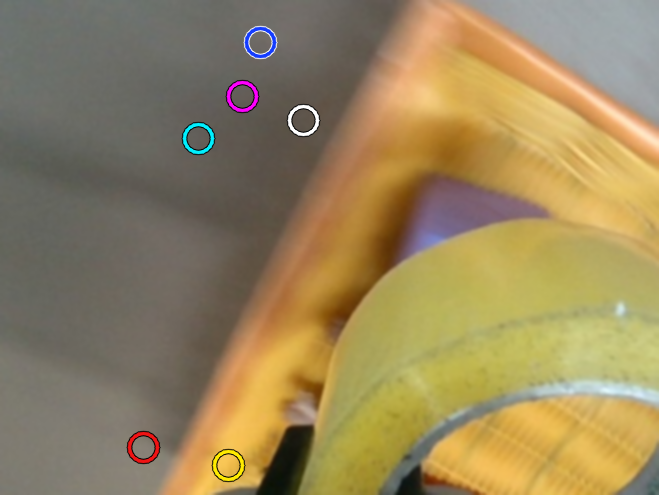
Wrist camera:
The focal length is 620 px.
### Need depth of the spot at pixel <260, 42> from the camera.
28.1 centimetres.

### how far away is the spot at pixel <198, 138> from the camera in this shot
30.1 centimetres.

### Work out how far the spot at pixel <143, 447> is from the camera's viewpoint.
37.2 centimetres.

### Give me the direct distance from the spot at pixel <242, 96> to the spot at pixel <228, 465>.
17.8 centimetres.

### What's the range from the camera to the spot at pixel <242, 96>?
29.0 centimetres.

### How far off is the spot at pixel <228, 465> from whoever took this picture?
31.1 centimetres.

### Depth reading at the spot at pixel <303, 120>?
29.0 centimetres.

